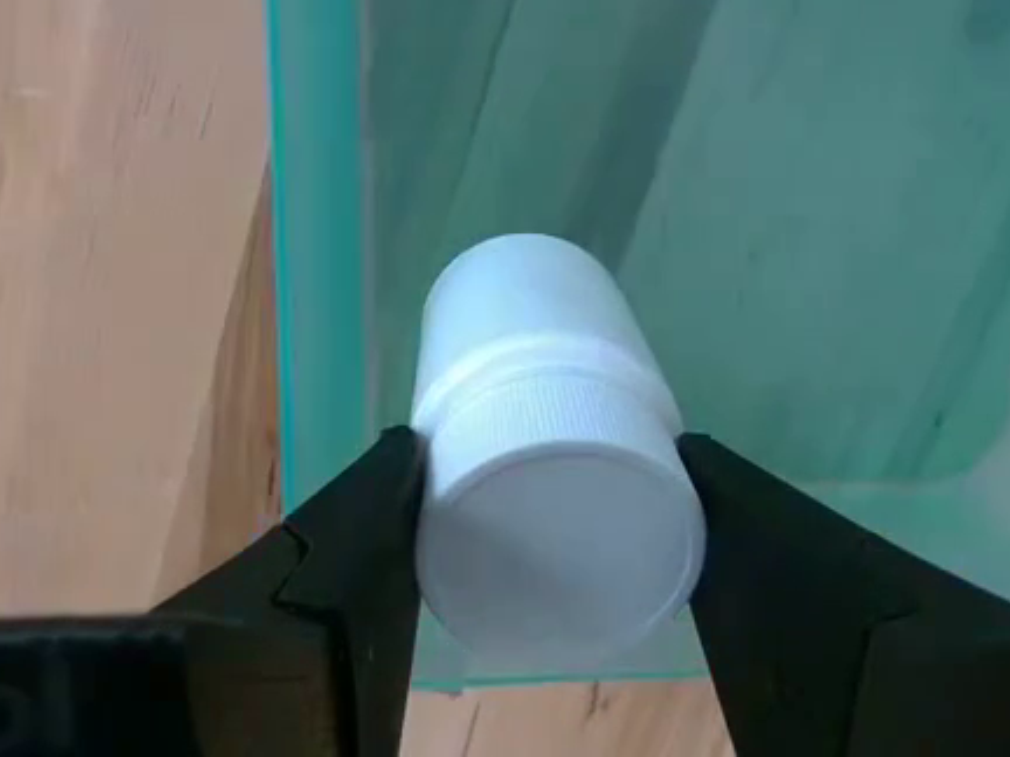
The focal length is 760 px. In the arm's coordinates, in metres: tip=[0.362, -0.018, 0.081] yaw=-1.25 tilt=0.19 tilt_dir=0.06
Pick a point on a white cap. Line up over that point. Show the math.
White cap: pixel (562, 519)
Going straight down, the gripper lands at: (561, 474)
Offset right in the picture ≈ -0.003 m
Offset up in the picture ≈ 0.002 m
Picture right, in the arm's axes = (cos(yaw), sin(yaw)) = (cos(-1.25), sin(-1.25)) = (0.315, -0.949)
Picture up, in the arm's axes = (-sin(yaw), cos(yaw)) = (0.949, 0.315)
Move = offset right · picture right + offset up · picture up = -0.003 · (0.315, -0.949) + 0.002 · (0.949, 0.315) = (0.001, 0.003) m
Goal = tip + move = (0.362, -0.018) + (0.001, 0.003) = (0.363, -0.015) m
Distance to move = √(0.001² + 0.003²) = 0.003 m
Lined up already (within 0.02 m)? 0.003 < 0.02, so yes
